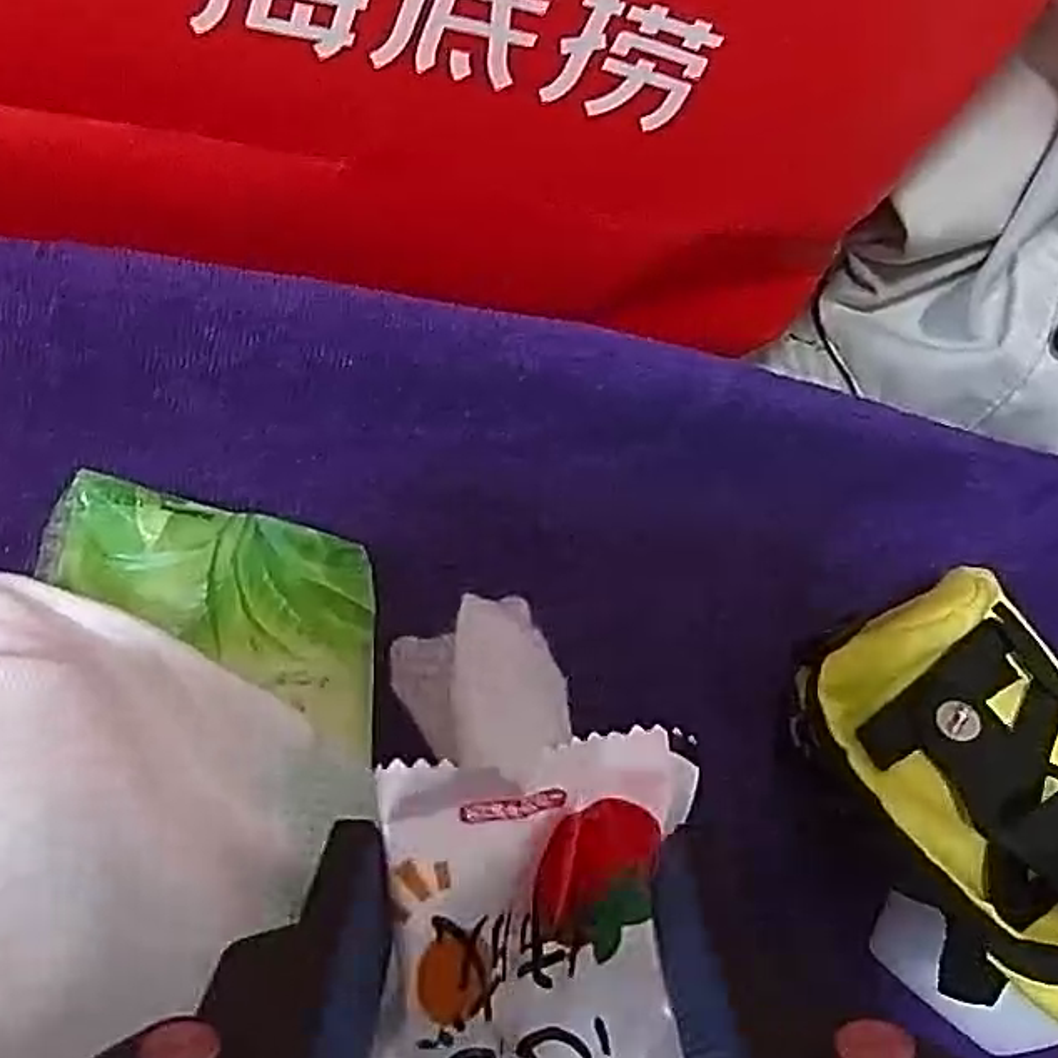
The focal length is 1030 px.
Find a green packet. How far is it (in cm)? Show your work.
Pixel: (226, 586)
Edge pixels: (68, 487), (374, 660)
Size in the image = √((374 - 68)² + (660 - 487)²) = 352 px
Actual size ≈ 5.9 cm
Distance from the camera = focal length · actual size / size in the image = 1030 · 5.9 / 352 = 17.3 cm
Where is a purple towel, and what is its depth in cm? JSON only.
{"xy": [142, 386], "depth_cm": 17.7}
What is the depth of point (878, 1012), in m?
0.20
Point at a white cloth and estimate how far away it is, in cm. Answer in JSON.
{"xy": [25, 786], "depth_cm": 9.2}
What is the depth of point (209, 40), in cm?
15.8
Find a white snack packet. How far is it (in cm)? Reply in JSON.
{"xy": [526, 1020], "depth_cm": 11.6}
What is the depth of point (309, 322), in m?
0.19
